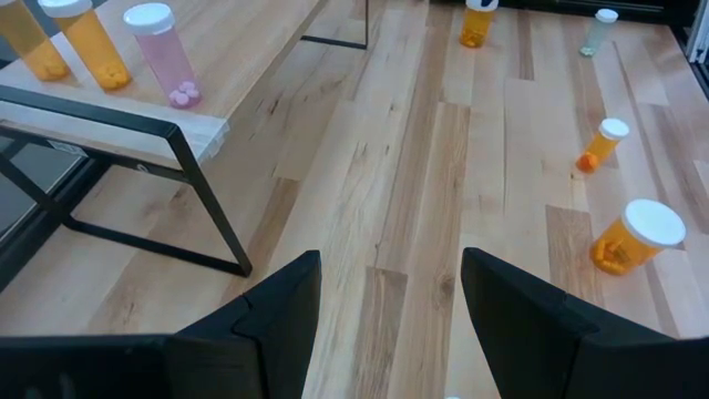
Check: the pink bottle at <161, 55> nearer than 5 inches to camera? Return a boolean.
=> false
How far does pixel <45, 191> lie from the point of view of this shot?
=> Measured from the camera, pixel <45, 191> is 14.5 inches away.
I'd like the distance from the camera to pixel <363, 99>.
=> The distance between the lens and pixel <363, 99> is 19.3 inches.
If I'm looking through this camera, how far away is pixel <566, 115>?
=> The distance between the lens and pixel <566, 115> is 18.7 inches.
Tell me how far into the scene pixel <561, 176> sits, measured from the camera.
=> Measured from the camera, pixel <561, 176> is 16.2 inches away.
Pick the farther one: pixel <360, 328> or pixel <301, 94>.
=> When pixel <360, 328> and pixel <301, 94> are compared by camera distance, the farther is pixel <301, 94>.
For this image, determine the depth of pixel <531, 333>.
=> The depth of pixel <531, 333> is 2.8 inches.
